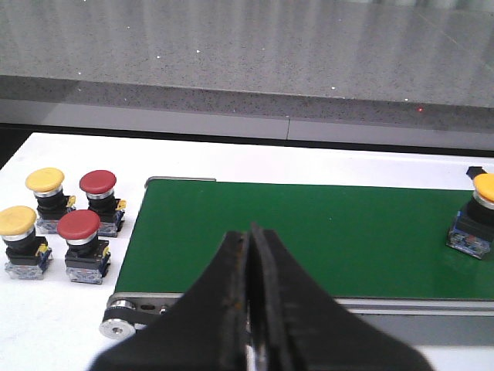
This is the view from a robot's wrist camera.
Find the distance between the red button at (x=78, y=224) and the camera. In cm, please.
Around 36.1 cm.

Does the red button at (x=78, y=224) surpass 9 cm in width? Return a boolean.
False

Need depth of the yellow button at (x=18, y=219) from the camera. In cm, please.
36.1 cm, roughly.

